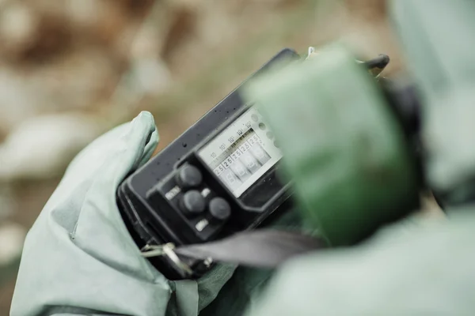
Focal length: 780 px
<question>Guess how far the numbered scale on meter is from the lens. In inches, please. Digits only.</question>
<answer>21.8</answer>
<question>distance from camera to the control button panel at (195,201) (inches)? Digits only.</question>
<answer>20.3</answer>
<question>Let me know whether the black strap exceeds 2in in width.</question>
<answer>no</answer>
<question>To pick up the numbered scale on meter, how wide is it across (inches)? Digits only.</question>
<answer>2.0</answer>
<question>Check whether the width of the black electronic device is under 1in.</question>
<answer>no</answer>
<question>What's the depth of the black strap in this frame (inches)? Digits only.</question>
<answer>18.3</answer>
